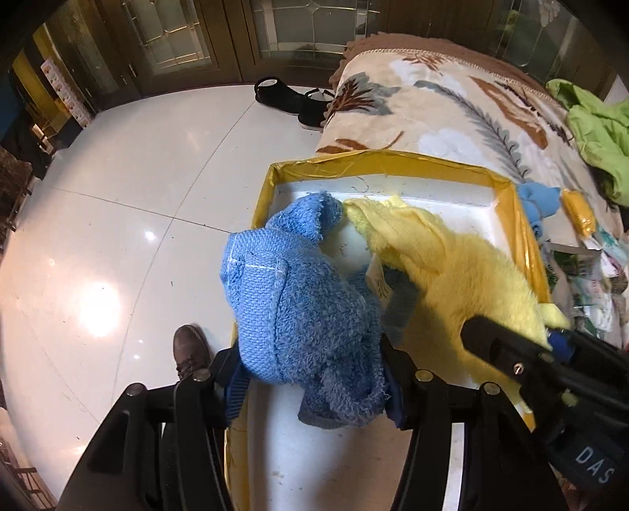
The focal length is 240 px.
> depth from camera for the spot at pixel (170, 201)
68.9 centimetres
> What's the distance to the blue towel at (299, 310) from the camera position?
8.1 centimetres
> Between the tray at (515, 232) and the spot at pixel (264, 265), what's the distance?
17.4 centimetres
